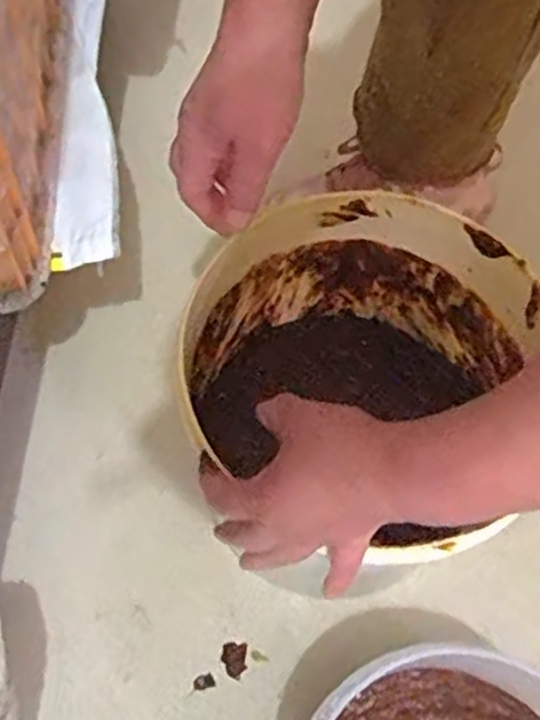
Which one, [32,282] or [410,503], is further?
[32,282]

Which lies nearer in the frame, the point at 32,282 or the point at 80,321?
the point at 32,282

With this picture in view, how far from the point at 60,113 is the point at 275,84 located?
13.42 inches

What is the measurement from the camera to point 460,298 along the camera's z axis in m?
0.61

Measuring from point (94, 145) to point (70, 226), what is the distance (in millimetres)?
81

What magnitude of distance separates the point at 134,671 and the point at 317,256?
1.240 ft

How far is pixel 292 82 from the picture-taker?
41.1cm

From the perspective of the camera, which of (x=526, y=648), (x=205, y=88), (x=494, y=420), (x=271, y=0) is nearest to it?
(x=494, y=420)

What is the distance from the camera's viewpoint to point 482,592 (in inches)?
26.57

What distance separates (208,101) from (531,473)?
256 millimetres

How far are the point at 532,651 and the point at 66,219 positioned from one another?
1.735ft

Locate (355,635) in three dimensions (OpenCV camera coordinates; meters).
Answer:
(0.074, 0.239, 0.670)

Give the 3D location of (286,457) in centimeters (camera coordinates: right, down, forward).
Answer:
(0.9, 5.0, 40.0)

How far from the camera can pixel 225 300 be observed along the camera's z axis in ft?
1.91

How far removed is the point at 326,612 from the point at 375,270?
0.974ft

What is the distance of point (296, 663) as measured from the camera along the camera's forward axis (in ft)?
2.16

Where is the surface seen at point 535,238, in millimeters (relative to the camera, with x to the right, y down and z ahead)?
(372, -169, 1112)

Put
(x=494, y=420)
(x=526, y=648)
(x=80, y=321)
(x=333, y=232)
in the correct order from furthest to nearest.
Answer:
1. (x=80, y=321)
2. (x=526, y=648)
3. (x=333, y=232)
4. (x=494, y=420)

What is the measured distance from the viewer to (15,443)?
0.73 meters

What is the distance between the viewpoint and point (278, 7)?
0.39 metres

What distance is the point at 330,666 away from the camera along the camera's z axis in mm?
660

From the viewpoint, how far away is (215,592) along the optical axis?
678 mm

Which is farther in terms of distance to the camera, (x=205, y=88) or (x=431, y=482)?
(x=205, y=88)
